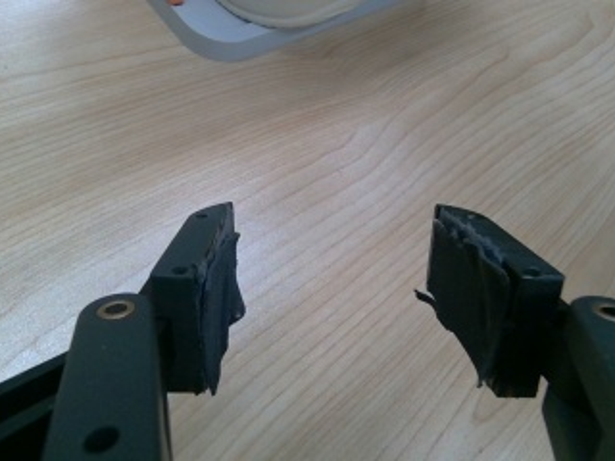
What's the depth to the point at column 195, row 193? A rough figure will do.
Approximately 168 millimetres.
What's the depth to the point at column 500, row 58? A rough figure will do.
Approximately 286 millimetres.
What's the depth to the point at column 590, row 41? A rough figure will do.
Approximately 340 millimetres.
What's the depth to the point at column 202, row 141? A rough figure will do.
Approximately 180 millimetres.
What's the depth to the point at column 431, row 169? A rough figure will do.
Approximately 218 millimetres.
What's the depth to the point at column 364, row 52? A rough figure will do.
Approximately 242 millimetres.
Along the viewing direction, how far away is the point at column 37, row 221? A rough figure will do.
Somewhere near 143 millimetres.
